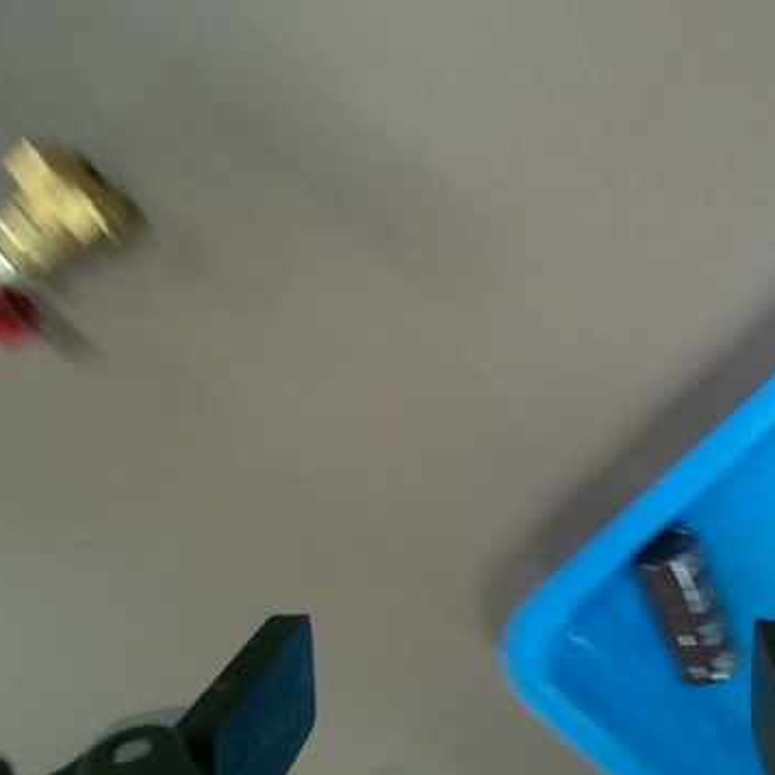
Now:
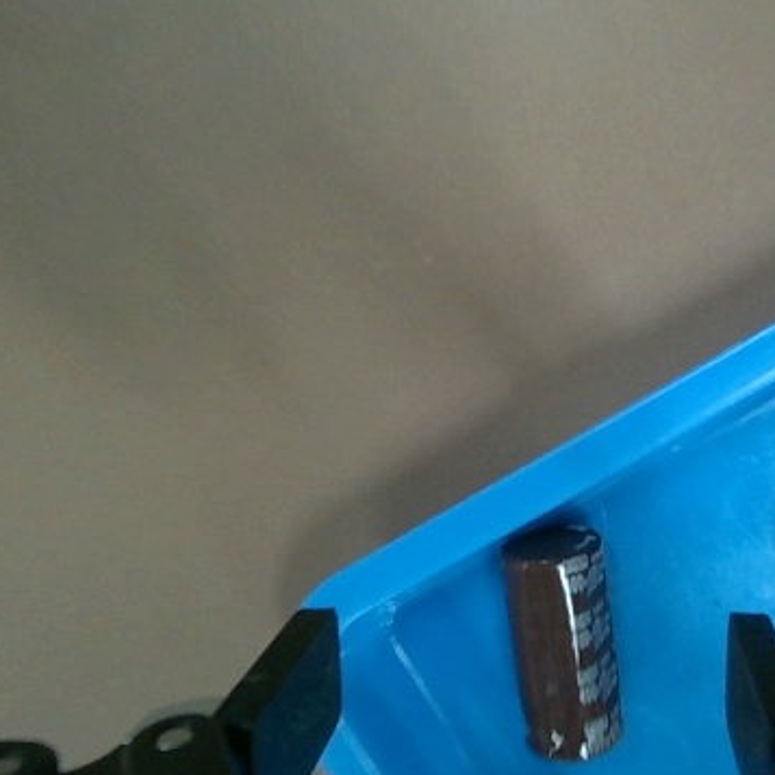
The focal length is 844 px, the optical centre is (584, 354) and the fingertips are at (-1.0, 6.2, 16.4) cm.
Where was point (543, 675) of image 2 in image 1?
[676, 634]
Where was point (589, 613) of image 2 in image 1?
[698, 588]
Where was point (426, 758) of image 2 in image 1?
[611, 703]
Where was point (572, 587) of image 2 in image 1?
[682, 575]
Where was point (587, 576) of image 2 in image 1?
[690, 566]
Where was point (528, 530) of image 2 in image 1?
[646, 543]
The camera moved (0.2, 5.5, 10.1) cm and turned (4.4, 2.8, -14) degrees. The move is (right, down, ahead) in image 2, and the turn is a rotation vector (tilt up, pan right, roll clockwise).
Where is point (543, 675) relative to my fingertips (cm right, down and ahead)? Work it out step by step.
In image 1: (676, 634)
Lens distortion: small
Without the rotation = (676, 634) rotated by (-4.4, -2.8, 14) degrees = (557, 716)
Shift in y = 716 - 675 = 41 px
Pixels from centre = 716 - 354 = 362 px
Depth = (focal length * move down - pixels from centre * move ahead) / shift = (844 * 5.5 - 362 * 10.1) / 41 = (4642 - 3656.2) / 41 = 985.8 / 41 = 24.0 cm
Right of the camera = (x - centre x) * depth / focal length = (543 - 584) * 24.0 / 844 = -1.2 cm
Down from the camera = (y - centre y) * depth / focal length = (675 - 354) * 24.0 / 844 = 9.1 cm
From the fingertips = (right, down, depth) - fingertips = (-1.2, 9.1, 24.0) - (-1.0, 6.2, 16.4) = (-0.2, 2.9, 7.6) cm
Would closing now pinch that exact spot? no
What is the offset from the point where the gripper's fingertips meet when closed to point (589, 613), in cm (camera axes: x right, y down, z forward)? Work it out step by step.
In image 1: (698, 588)
Lens distortion: small
Without the rotation = (698, 588) rotated by (-4.4, -2.8, 14) degrees = (590, 674)
Shift in y = 674 - 613 = 61 px
Pixels from centre = 674 - 354 = 320 px
Depth = (focal length * move down - pixels from centre * move ahead) / shift = (844 * 5.5 - 320 * 10.1) / 61 = (4642 - 3232) / 61 = 1410 / 61 = 23.1 cm
Right of the camera = (x - centre x) * depth / focal length = (589 - 584) * 23.1 / 844 = 0.1 cm
Down from the camera = (y - centre y) * depth / focal length = (613 - 354) * 23.1 / 844 = 7.1 cm
From the fingertips = (right, down, depth) - fingertips = (0.1, 7.1, 23.1) - (-1.0, 6.2, 16.4) = (1.1, 0.9, 6.7) cm
Would closing now pinch that exact spot? no
